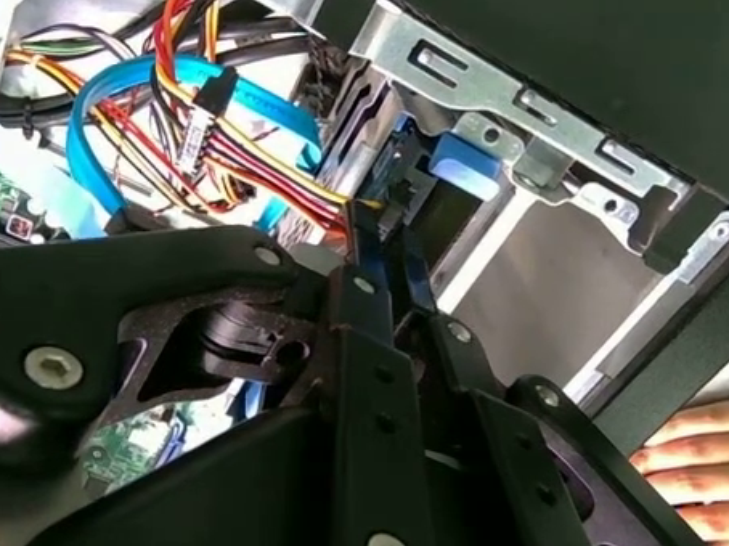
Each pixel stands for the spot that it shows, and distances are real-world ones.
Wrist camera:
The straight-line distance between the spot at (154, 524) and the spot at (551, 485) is 0.054 m.
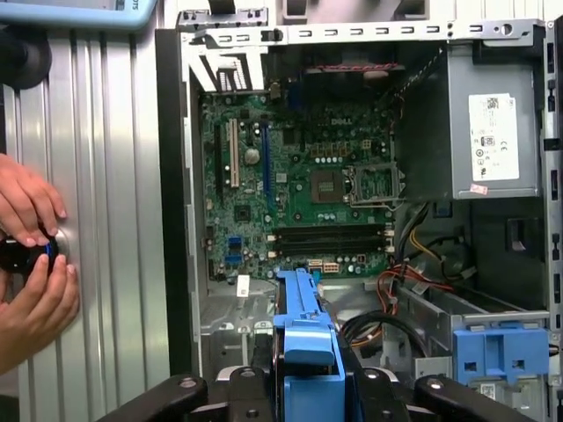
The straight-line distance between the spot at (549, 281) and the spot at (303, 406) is 0.301 m.
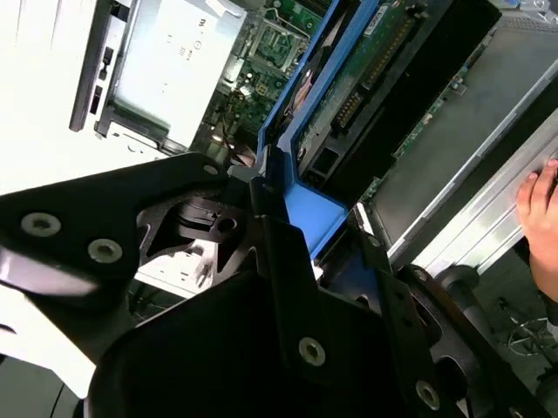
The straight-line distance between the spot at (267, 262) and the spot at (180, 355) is 0.030 m.
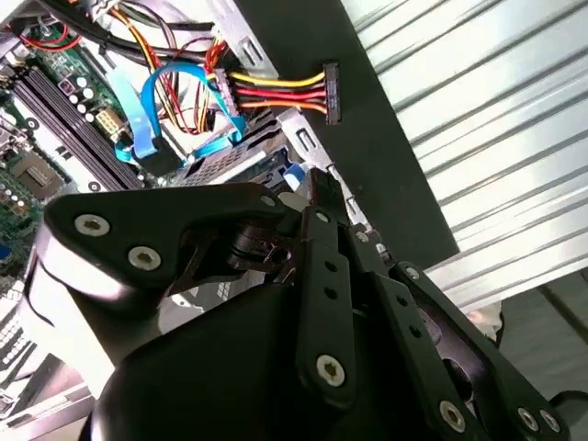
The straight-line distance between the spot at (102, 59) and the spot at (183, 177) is 0.138 m.
